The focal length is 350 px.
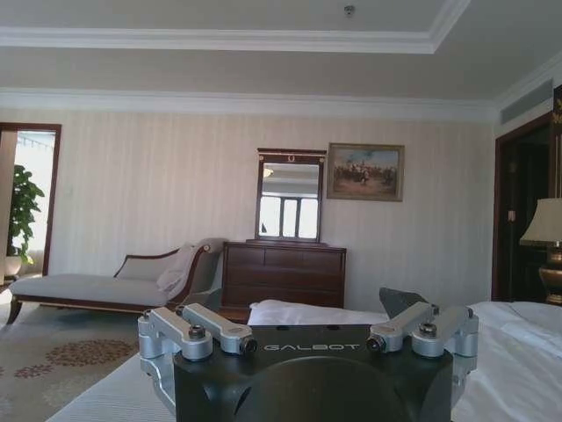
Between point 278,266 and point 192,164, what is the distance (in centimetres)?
154.4

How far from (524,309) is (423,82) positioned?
240.2cm

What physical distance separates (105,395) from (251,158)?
2.991m

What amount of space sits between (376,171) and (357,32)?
56.63 inches

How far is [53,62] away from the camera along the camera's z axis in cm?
327.4

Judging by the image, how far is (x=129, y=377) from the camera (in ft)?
4.048

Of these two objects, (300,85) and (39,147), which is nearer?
(300,85)

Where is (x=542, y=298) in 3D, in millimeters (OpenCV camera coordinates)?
(2495, 796, 3281)

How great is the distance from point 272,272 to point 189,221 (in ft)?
3.897

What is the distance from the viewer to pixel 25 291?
3.158 m

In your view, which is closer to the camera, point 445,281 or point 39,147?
point 445,281

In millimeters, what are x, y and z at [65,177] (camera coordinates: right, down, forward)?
(-2468, -435, 3930)

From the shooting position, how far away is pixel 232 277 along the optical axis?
10.786 ft

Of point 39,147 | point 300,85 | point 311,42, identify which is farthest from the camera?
point 39,147

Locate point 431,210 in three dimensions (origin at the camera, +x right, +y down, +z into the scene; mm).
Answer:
(1591, -50, 3662)

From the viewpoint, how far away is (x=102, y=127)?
12.936ft

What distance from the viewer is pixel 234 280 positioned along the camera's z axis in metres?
3.285

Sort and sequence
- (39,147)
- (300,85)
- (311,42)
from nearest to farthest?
(311,42)
(300,85)
(39,147)

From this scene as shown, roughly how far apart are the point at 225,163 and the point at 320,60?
1.499 m

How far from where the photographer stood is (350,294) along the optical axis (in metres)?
3.665

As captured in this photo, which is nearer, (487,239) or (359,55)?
(359,55)

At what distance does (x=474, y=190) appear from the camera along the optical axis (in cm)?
364.2

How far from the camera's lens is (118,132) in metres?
3.929
